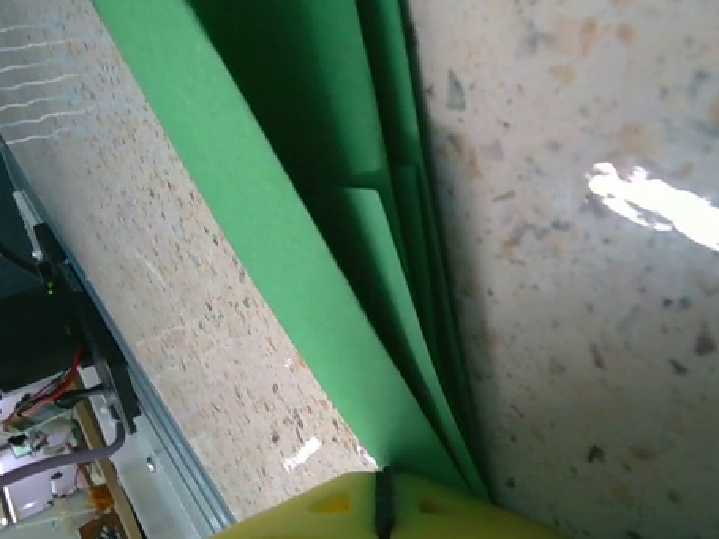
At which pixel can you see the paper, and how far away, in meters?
[264, 97], 0.083 meters

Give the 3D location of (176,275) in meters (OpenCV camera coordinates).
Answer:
(-0.054, 0.002, 0.184)

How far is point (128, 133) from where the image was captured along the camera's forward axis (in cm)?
17.3

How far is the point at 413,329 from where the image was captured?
2.91 inches

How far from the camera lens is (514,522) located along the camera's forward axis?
0.238ft

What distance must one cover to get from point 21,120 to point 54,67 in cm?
19.4

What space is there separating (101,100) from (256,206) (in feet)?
0.40

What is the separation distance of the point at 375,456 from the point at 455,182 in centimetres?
5.1

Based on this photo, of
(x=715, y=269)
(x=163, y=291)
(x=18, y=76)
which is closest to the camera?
(x=715, y=269)

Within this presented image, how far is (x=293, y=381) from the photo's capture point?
128 mm

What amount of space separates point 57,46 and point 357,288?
19.0 cm

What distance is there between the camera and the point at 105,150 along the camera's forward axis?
0.21 m

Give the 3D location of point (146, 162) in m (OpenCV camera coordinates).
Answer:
(-0.058, -0.029, 0.169)

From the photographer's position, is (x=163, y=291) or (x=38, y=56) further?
(x=38, y=56)

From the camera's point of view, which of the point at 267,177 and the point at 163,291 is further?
the point at 163,291

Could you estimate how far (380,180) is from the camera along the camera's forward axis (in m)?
0.07

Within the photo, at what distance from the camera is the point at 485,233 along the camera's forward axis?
0.06 m

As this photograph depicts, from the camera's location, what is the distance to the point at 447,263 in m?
0.07
